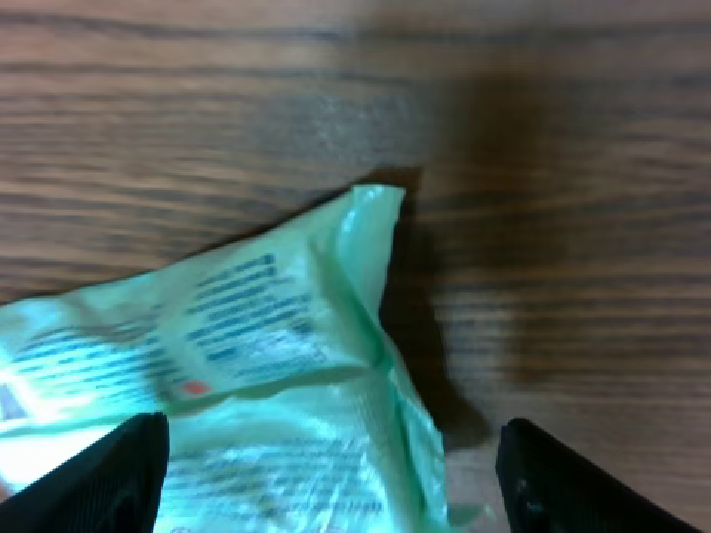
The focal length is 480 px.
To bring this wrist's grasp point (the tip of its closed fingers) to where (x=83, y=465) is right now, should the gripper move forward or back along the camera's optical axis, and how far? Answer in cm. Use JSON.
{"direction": "back", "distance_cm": 2.6}

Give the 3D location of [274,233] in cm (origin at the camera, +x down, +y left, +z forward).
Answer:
(-0.7, 1.7, 9.9)

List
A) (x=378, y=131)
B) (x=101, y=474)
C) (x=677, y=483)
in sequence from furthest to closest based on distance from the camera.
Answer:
(x=677, y=483), (x=378, y=131), (x=101, y=474)

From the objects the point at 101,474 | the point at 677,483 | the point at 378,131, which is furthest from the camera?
the point at 677,483

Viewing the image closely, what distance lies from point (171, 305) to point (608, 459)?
0.106 m

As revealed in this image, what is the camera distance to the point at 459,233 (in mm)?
97

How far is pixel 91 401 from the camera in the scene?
111 millimetres

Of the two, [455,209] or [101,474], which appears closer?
[101,474]

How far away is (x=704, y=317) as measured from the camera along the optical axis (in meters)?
0.097

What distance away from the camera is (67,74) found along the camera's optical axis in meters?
0.095

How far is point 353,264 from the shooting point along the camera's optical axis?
0.096 m

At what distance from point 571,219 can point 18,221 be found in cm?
12.3

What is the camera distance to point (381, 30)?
0.085 meters

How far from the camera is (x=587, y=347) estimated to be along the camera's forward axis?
4.05 inches

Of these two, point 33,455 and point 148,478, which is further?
point 33,455

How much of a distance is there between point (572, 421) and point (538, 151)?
0.062 meters

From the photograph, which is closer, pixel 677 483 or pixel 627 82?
pixel 627 82

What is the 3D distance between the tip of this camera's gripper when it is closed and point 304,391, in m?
0.011

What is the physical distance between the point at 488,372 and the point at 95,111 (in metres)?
0.102

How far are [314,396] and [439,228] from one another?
43mm

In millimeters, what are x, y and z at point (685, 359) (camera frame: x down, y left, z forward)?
(19, -68, 101)

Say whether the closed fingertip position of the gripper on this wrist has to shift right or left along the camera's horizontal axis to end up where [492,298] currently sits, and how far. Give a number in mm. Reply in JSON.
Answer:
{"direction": "right", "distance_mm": 33}

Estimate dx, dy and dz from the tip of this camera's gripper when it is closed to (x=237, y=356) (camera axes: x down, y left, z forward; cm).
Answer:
(-1.6, 2.1, 0.6)

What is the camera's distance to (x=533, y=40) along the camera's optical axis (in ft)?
0.271

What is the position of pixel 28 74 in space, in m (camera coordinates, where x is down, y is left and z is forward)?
(-0.040, 0.068, 0.097)

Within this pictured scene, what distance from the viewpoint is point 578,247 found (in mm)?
95

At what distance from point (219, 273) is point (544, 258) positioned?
0.066 meters
